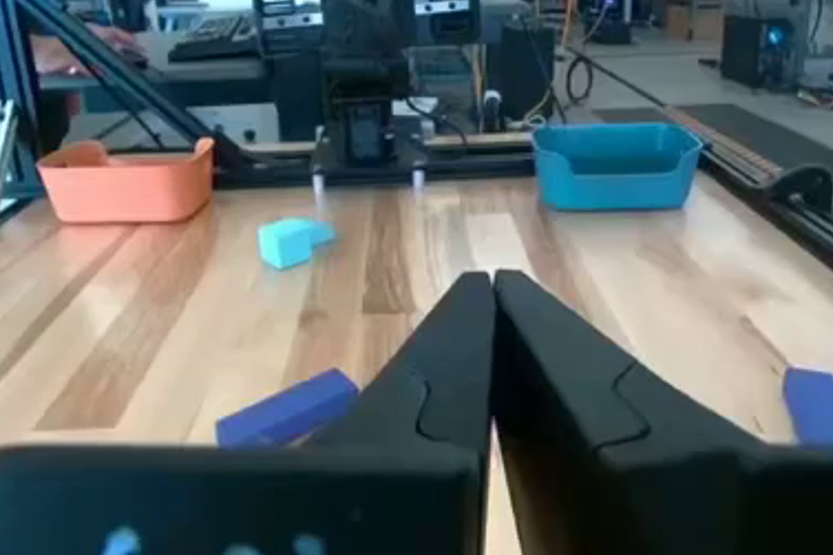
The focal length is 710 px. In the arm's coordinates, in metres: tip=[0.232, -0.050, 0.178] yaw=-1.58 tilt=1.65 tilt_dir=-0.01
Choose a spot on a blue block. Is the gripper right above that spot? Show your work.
Blue block: pixel (820, 416)
Spot straight below the gripper: below the image
Error right in the image ≈ 0.191 m
Error up in the image ≈ 0.219 m
Image right, in the arm's axes = (cos(yaw), sin(yaw)) = (cos(-1.58), sin(-1.58)) = (-0.009, -1.000)
Image up, in the arm's axes = (-sin(yaw), cos(yaw)) = (1.000, -0.009)
Move = error right × image right + error up × image up = 0.191 × (-0.009, -1.000) + 0.219 × (1.000, -0.009) = (0.217, -0.193) m
New position = tip + move = (0.232, -0.050) + (0.217, -0.193) = (0.449, -0.243) m
Length of the move = √(0.217² + (-0.193)²) = 0.290 m
Lined up (within 0.02 m)? 0.290 ≥ 0.02, so no
